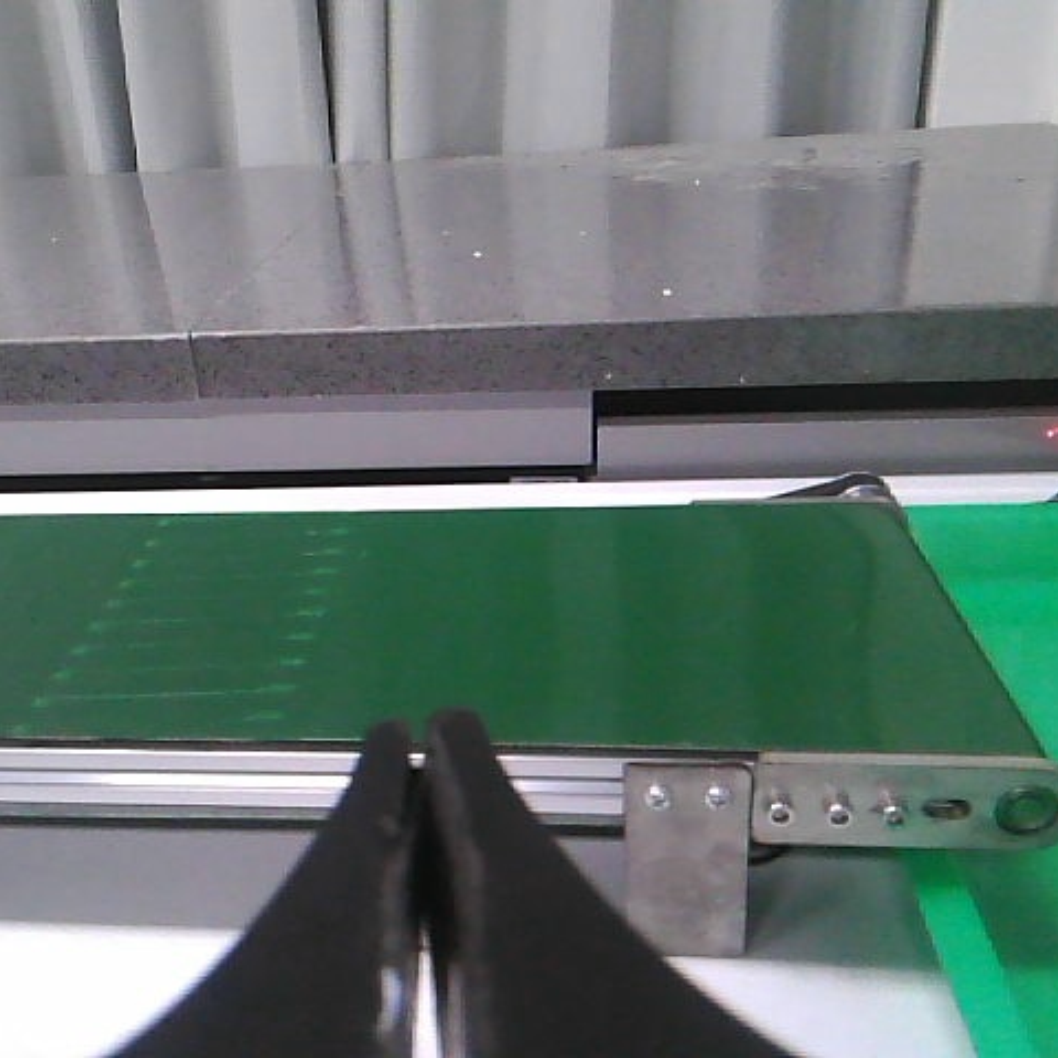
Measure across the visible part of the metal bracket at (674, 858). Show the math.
Actual span ≈ 3.1 cm
Endpoints: (627, 858), (746, 858)
Span in the image = 746 - 627 = 119 px
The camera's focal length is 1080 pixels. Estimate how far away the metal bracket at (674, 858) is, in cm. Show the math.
Depth = focal length × actual span / span in the image = 1080 × 3.1 / 119 = 28.1 cm
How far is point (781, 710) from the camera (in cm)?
29.8
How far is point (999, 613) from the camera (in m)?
0.45
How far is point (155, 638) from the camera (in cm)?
36.1
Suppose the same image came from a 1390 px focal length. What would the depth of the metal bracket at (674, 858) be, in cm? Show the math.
Depth = focal length × actual span / span in the image = 1390 × 3.1 / 119 = 36.2 cm
